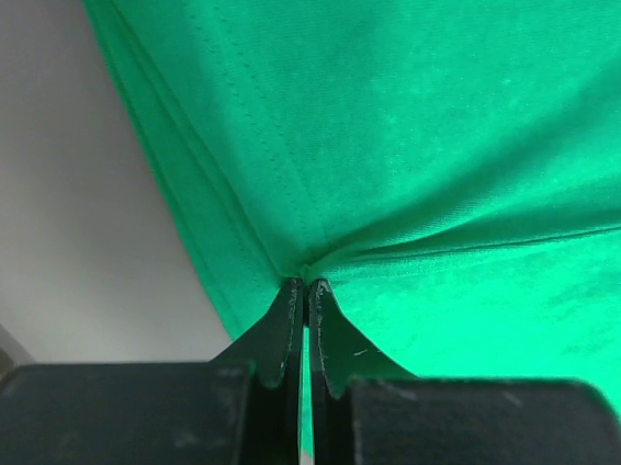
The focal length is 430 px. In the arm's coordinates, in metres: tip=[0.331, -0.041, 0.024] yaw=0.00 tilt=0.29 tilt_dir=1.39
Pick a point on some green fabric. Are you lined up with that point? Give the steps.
Green fabric: pixel (424, 139)
Spot straight below the gripper: (305, 274)
Error right in the picture ≈ 0.036 m
Error up in the picture ≈ 0.051 m
Picture right, in the arm's axes = (cos(yaw), sin(yaw)) = (cos(0.00), sin(0.00)) = (1.000, 0.000)
Picture up, in the arm's axes = (-sin(yaw), cos(yaw)) = (0.000, 1.000)
Move = error right · picture right + error up · picture up = 0.036 · (1.000, 0.000) + 0.051 · (0.000, 1.000) = (0.036, 0.051) m
Goal = tip + move = (0.331, -0.041) + (0.036, 0.051) = (0.367, 0.010) m
Length of the move = √(0.036² + 0.051²) = 0.062 m
Lined up (within 0.02 m)? 0.062 ≥ 0.02, so no
